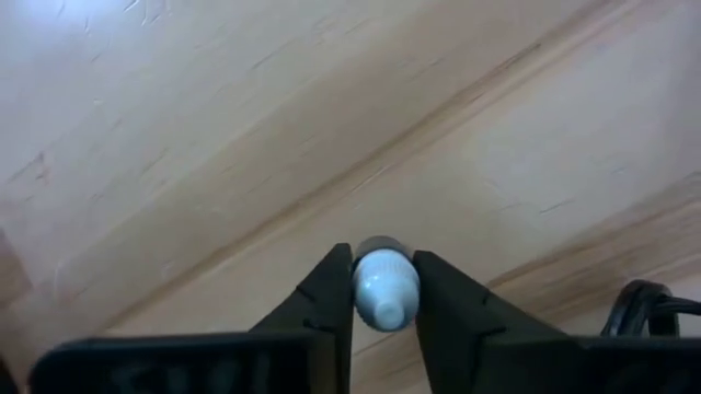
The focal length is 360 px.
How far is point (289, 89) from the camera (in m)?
0.125
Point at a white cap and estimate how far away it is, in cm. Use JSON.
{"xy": [386, 278], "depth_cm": 8.2}
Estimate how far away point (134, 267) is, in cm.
14.3
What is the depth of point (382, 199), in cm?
12.2
